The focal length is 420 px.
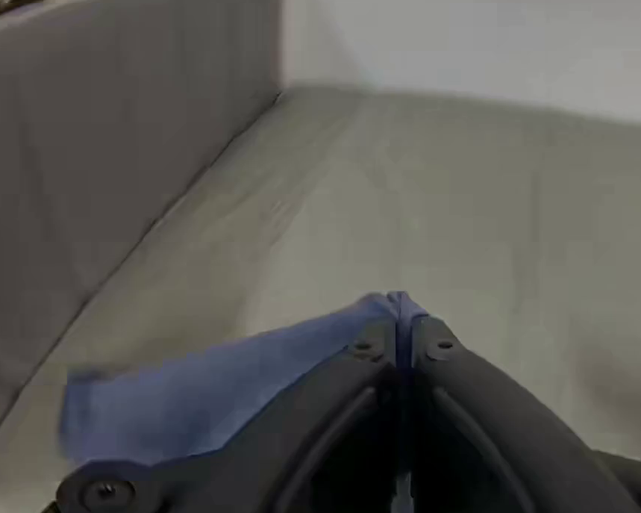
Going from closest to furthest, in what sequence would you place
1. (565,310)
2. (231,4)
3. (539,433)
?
(539,433)
(565,310)
(231,4)

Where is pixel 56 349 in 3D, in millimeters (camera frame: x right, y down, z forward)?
(-344, 138, 494)

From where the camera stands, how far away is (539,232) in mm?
621

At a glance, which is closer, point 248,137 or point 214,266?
point 214,266

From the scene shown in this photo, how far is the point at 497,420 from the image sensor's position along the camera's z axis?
0.236 ft

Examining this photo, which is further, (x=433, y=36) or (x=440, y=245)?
(x=433, y=36)

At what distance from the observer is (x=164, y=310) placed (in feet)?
1.804

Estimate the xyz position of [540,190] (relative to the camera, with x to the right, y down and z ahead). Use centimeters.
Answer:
(40.6, -11.1, 70.8)

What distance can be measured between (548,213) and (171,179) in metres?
0.644

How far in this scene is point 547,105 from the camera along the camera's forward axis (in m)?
0.978

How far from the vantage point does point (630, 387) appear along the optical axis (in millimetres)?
404

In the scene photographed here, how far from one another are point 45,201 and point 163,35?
0.306 meters

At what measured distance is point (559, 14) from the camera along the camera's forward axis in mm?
807

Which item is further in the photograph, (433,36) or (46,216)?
(433,36)

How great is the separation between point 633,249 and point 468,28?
2.242 feet

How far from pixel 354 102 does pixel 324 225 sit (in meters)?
0.495

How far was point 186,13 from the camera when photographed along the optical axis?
596 mm

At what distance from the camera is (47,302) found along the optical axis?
1.561ft

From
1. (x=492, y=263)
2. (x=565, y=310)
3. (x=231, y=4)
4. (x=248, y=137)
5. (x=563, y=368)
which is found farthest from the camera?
(x=248, y=137)

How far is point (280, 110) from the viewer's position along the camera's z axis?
0.993 m

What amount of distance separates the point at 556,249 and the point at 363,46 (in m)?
0.742

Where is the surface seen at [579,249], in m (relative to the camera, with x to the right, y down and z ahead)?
(0.398, 0.007, 0.582)

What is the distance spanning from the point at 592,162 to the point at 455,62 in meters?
0.447
